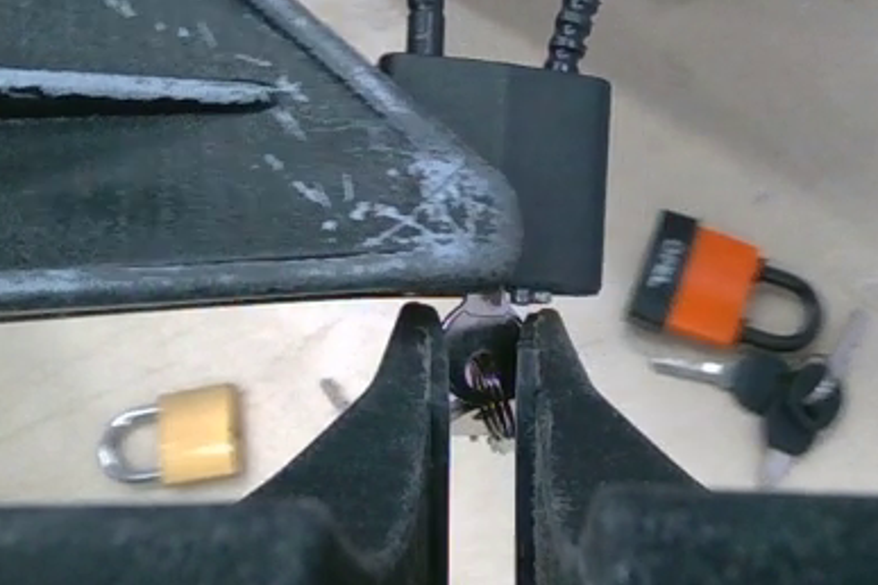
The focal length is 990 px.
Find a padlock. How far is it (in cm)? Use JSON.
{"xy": [193, 425], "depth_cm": 38.6}
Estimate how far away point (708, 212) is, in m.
0.406
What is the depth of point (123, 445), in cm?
39.9
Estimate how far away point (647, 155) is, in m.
0.417
